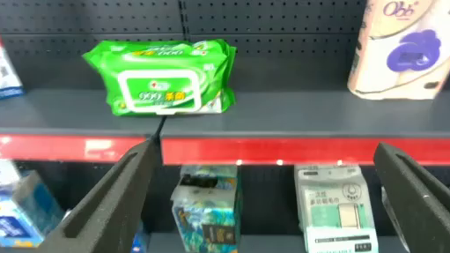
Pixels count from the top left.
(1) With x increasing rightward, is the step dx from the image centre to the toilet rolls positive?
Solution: Yes
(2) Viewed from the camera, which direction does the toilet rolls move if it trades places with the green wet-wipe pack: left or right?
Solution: Left
